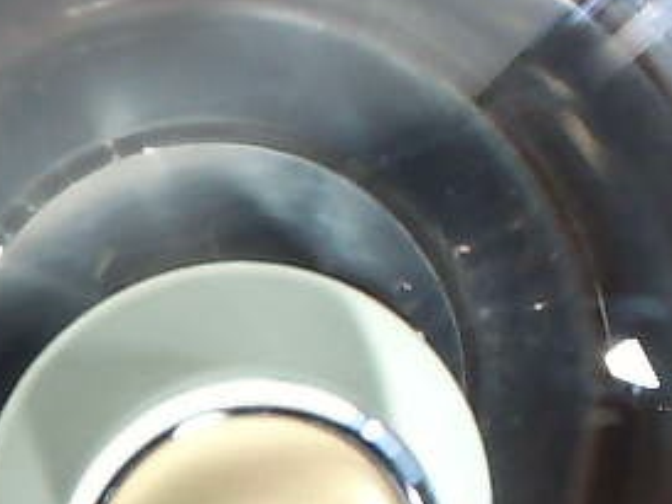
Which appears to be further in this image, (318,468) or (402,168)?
(402,168)

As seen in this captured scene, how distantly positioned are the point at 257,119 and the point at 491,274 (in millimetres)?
72

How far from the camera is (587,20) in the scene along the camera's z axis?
204 mm

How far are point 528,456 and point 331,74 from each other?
0.369 feet

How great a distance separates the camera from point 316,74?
0.27 meters

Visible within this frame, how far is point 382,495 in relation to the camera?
5.05 inches

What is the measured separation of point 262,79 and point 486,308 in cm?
8.2

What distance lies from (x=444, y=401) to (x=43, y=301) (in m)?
0.16

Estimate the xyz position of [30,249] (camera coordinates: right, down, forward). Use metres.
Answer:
(-0.079, -0.001, 0.284)

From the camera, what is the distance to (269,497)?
4.94 inches

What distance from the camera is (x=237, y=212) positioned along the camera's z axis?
0.28 m

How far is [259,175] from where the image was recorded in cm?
28.2

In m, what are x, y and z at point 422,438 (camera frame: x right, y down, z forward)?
(0.011, 0.025, 0.146)

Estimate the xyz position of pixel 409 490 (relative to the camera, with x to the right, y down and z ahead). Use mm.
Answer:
(9, 28, 130)

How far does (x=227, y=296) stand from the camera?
0.461ft

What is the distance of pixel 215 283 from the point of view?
141mm

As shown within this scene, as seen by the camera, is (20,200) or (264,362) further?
(20,200)

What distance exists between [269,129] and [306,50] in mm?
24

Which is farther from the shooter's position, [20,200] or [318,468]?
[20,200]

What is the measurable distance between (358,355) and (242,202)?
0.474ft

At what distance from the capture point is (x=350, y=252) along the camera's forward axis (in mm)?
284
